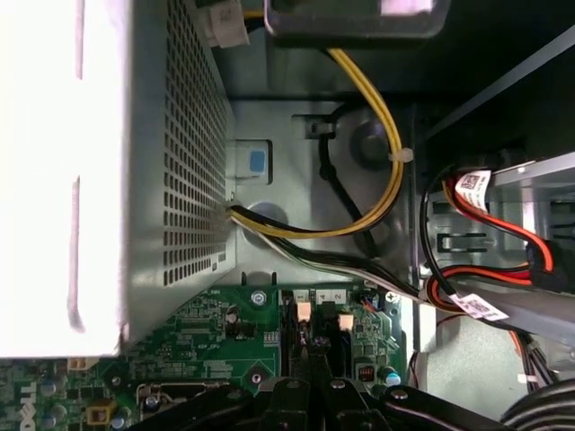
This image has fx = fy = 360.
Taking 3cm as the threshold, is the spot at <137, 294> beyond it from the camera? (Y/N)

Y

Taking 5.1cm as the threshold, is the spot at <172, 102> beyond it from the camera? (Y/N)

Y

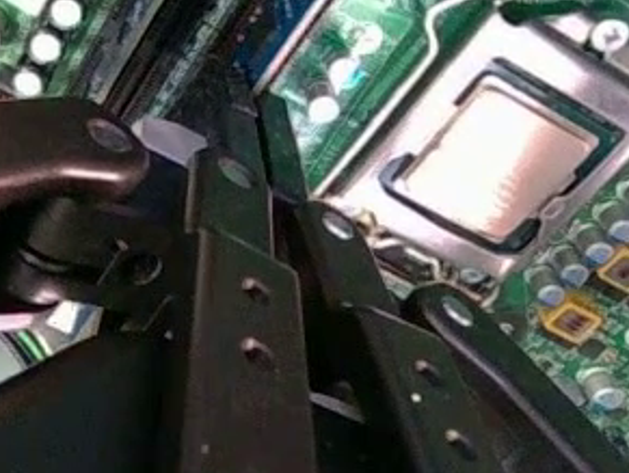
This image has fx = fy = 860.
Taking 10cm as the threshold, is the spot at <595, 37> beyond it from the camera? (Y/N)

Y

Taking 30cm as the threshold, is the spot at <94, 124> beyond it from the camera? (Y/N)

N

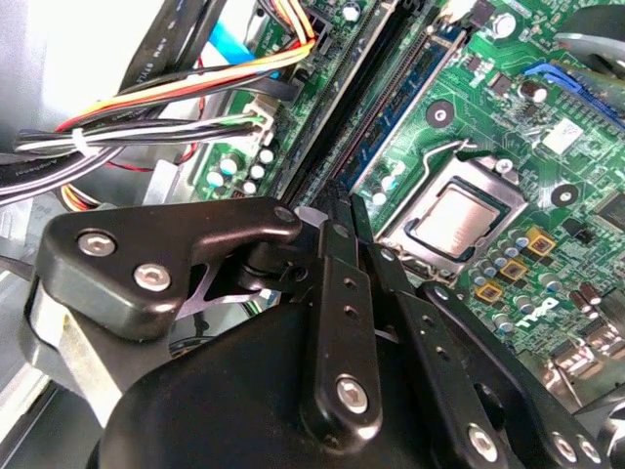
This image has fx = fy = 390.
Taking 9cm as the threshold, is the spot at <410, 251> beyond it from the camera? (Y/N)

Y

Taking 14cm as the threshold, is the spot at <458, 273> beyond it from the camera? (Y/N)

Y

